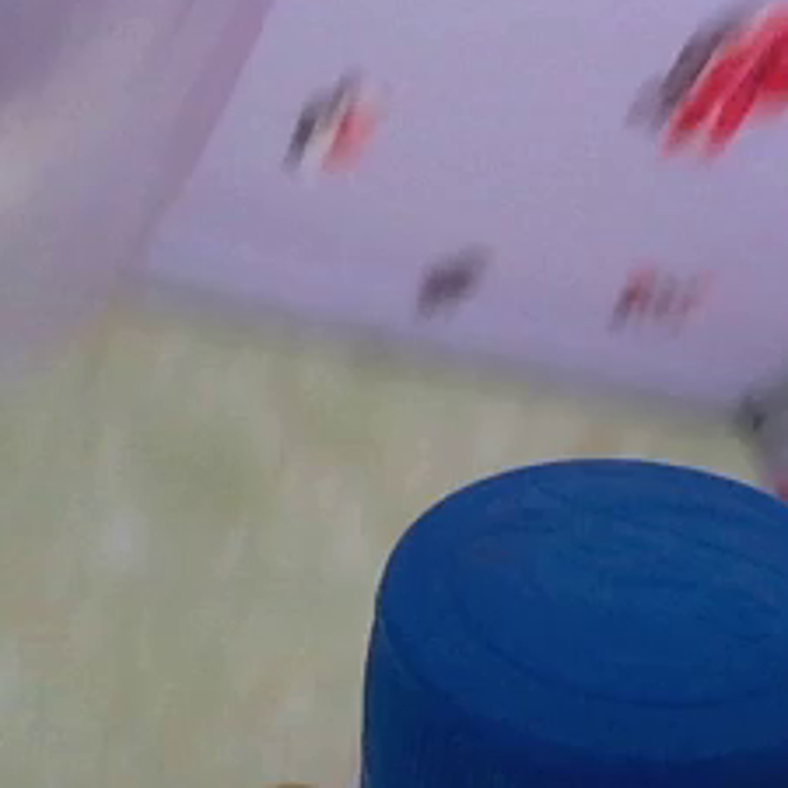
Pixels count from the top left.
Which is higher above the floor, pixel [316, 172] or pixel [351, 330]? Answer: Pixel [316, 172]
